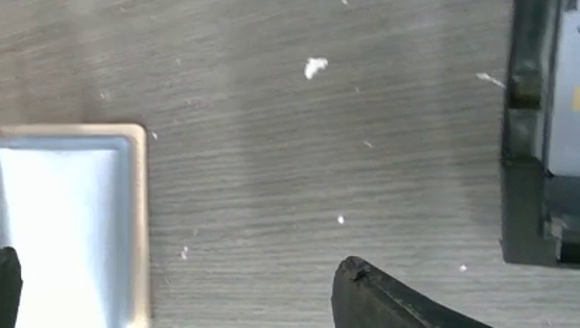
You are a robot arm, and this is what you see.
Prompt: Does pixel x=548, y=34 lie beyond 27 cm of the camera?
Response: nope

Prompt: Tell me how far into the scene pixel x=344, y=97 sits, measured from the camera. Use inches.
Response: 9.8 in

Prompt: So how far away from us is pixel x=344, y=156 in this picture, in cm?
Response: 25.3 cm

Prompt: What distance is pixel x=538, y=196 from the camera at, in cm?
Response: 17.0 cm

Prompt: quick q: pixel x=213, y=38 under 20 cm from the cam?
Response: nope

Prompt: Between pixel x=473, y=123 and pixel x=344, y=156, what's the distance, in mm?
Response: 49 mm

